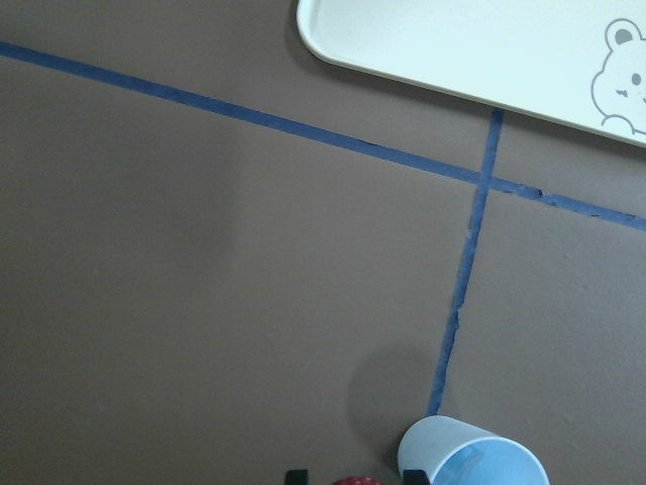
**Question:** What's the straight distance from pixel [351, 287] over to the cup at [473, 463]?
a: 25.6cm
b: 15.1cm
c: 9.0cm
**Answer:** b

**Question:** From the camera, how far is the cup at [473, 463]?
a: 17.0cm
b: 33.4cm
**Answer:** b

**Question:** I want to know how far pixel [572, 72] is from pixel [313, 155].
a: 13.1cm
b: 22.7cm
**Answer:** b

**Question:** What's the depth of pixel [366, 387] in this frame?
a: 14.1cm
b: 34.2cm
c: 22.0cm
**Answer:** b

**Question:** Give me the range from the camera to pixel [337, 130].
a: 35.3cm
b: 68.4cm
**Answer:** a

**Question:** Please verify whether the lens is less than 60cm from pixel [313, 155].
a: Yes
b: No
**Answer:** a

**Question:** Measured from the camera, is pixel [572, 72] farther than pixel [31, 464]?
a: No
b: Yes
**Answer:** b

**Question:** Kindly provide the distance between pixel [337, 130] and pixel [298, 457].
a: 115.1cm
b: 40.3cm
c: 23.8cm
d: 68.1cm
**Answer:** c

